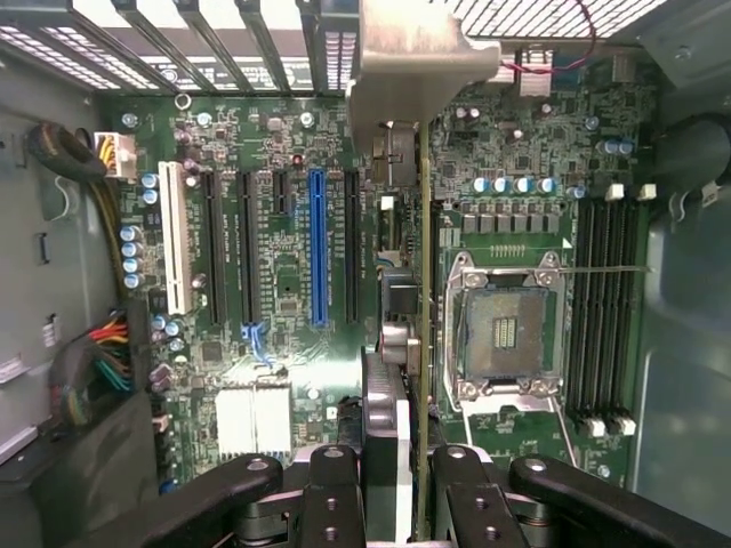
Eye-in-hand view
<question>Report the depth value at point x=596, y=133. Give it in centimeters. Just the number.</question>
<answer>27.1</answer>
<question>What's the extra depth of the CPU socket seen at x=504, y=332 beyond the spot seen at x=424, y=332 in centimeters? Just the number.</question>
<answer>15.9</answer>
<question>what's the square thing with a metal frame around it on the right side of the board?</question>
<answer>it's a cpu socket.</answer>
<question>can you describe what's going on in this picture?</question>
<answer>a gripper is reaching into an open computer case with a green motherboard inside. it's holding a card upright, seen nearly edge-on in the middle of the view. there are expansion slots to the left of the card, and a cpu socket and memory slots to the right.</answer>
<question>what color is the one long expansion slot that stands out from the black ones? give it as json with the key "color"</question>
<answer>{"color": "blue"}</answer>
